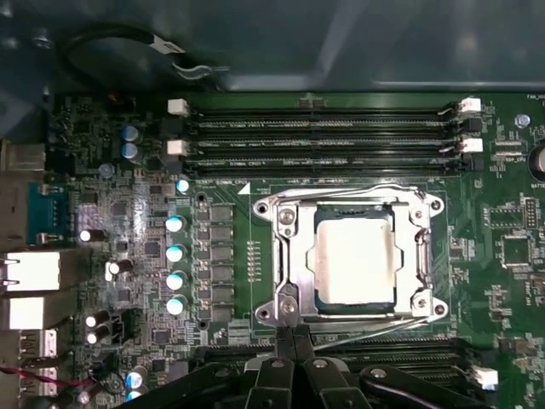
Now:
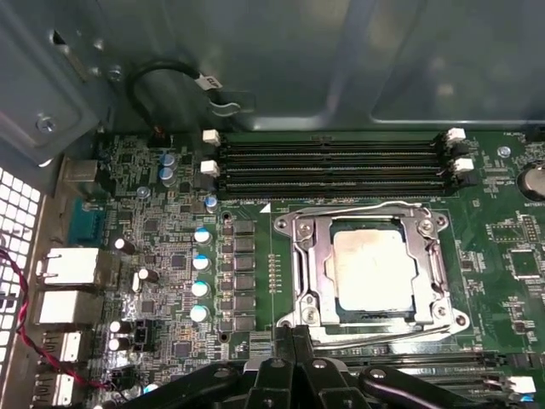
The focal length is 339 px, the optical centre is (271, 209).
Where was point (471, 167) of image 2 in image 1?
[479, 149]
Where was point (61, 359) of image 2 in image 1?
[41, 354]
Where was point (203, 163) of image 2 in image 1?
[169, 142]
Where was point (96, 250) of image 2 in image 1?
[57, 254]
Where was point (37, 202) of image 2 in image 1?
out of view
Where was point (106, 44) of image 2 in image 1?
[16, 9]
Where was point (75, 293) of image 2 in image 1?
[41, 300]
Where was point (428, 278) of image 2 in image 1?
[413, 269]
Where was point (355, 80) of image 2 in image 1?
[354, 44]
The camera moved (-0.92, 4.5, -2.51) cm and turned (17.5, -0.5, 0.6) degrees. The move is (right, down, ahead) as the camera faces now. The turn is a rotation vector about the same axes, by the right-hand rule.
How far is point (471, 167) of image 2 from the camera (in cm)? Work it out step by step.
In image 1: (479, 149)
Lens distortion: small
With the camera's turn undone = (479, 149) rotated by (-17.5, 0.5, -0.6) degrees = (481, 251)
Disparity in y = 251 − 167 = 84 px
Pixels from centre = 251 − 209 = 42 px
Depth = (focal length × move down − pixels from centre × move ahead) / disparity = (339 × 4.5 − 42 × (-2.51)) / 84 = (1525.5 − (-105.42)) / 84 = 1630.92 / 84 = 19.4 cm
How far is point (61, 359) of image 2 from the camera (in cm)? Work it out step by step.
In image 1: (41, 354)
Lens distortion: small
With the camera's turn undone = (41, 354) rotated by (-17.5, 0.5, -0.6) degrees = (0, 502)
Disparity in y = 502 − 359 = 143 px
Pixels from centre = 502 − 209 = 293 px
Depth = (focal length × move down − pixels from centre × move ahead) / disparity = (339 × 4.5 − 293 × (-2.51)) / 143 = (1525.5 − (-735.43)) / 143 = 2260.93 / 143 = 15.8 cm
